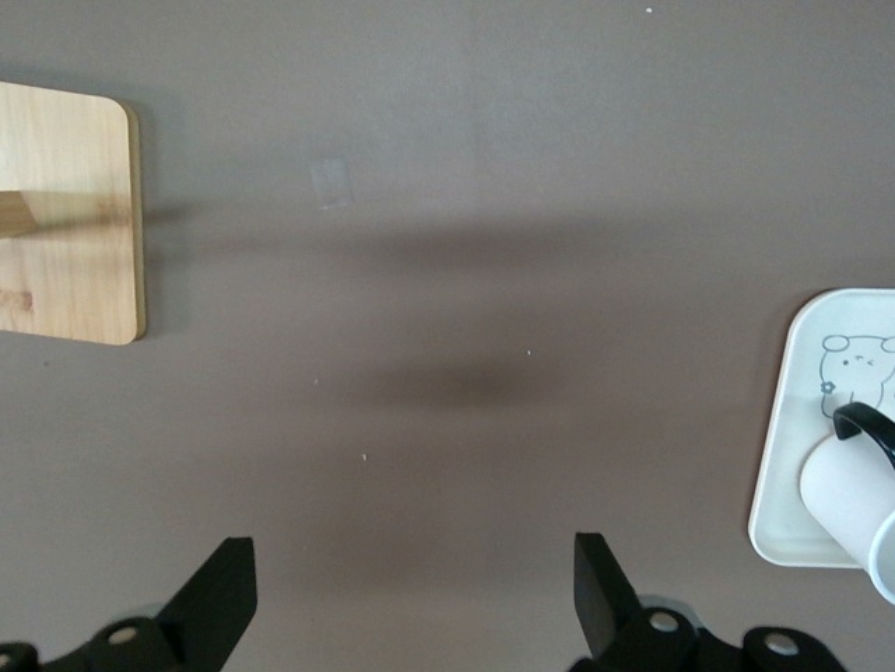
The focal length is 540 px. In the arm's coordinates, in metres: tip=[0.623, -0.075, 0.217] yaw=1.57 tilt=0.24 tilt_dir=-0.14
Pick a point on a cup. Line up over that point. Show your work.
Cup: at (853, 497)
Going straight down, the gripper lands at: (447, 328)
Gap right in the image ~ 0.264 m
Gap up in the image ~ -0.102 m
Image right, in the arm's axes = (cos(yaw), sin(yaw)) = (cos(1.57), sin(1.57)) = (0.001, 1.000)
Image up, in the arm's axes = (-sin(yaw), cos(yaw)) = (-1.000, 0.001)
Move = gap right * image right + gap up * image up = 0.264 * (0.001, 1.000) + (-0.102) * (-1.000, 0.001) = (0.102, 0.264) m
Goal = tip + move = (0.623, -0.075) + (0.102, 0.264) = (0.725, 0.189) m
Distance to move = sqrt(0.102**2 + 0.264**2) = 0.283 m
Lined up to begin with (within 0.02 m)? 0.283 >= 0.02, so no
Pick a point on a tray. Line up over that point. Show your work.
Tray: at (804, 406)
Going straight down, the gripper lands at: (447, 328)
Gap right in the image ~ 0.256 m
Gap up in the image ~ -0.062 m
Image right, in the arm's axes = (cos(yaw), sin(yaw)) = (cos(1.57), sin(1.57)) = (0.001, 1.000)
Image up, in the arm's axes = (-sin(yaw), cos(yaw)) = (-1.000, 0.001)
Move = gap right * image right + gap up * image up = 0.256 * (0.001, 1.000) + (-0.062) * (-1.000, 0.001) = (0.062, 0.256) m
Goal = tip + move = (0.623, -0.075) + (0.062, 0.256) = (0.685, 0.181) m
Distance to move = sqrt(0.062**2 + 0.256**2) = 0.263 m
Lined up to begin with (within 0.02 m)? 0.263 >= 0.02, so no
